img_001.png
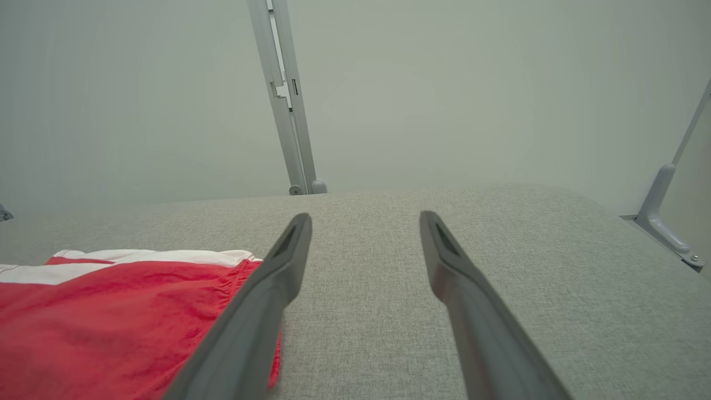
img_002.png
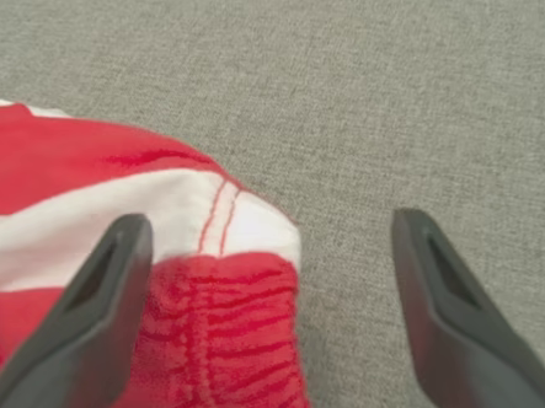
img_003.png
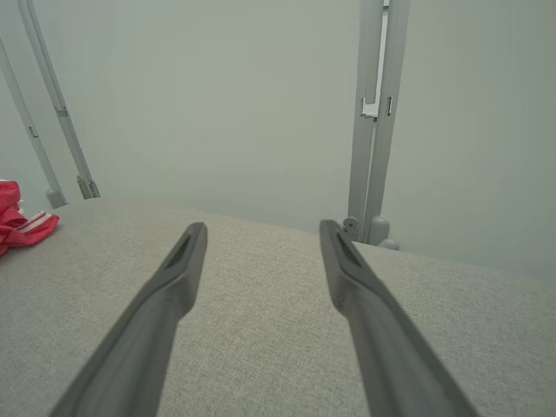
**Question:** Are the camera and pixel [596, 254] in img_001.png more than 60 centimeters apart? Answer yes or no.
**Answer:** No

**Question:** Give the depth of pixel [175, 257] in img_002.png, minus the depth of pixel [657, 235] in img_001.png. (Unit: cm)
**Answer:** -62.0 centimeters

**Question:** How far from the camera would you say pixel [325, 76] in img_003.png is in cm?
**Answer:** ~56.9 centimeters

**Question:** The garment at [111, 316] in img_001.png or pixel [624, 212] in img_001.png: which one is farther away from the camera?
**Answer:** Pixel [624, 212] in img_001.png

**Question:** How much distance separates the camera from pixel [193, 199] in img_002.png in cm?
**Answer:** ~11.3 centimeters

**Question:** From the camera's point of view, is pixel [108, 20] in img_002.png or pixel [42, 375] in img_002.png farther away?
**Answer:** Pixel [108, 20] in img_002.png

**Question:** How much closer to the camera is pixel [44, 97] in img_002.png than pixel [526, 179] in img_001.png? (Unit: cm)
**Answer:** 49.4 centimeters

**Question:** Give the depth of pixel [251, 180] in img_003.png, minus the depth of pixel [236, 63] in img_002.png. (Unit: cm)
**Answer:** 51.3 centimeters

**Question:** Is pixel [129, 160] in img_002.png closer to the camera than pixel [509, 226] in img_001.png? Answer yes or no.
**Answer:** Yes

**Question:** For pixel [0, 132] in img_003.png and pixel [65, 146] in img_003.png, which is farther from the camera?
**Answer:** Pixel [65, 146] in img_003.png

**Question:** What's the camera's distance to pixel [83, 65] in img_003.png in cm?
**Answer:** ~79.2 centimeters

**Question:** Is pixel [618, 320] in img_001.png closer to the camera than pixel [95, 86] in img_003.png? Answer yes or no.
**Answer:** Yes

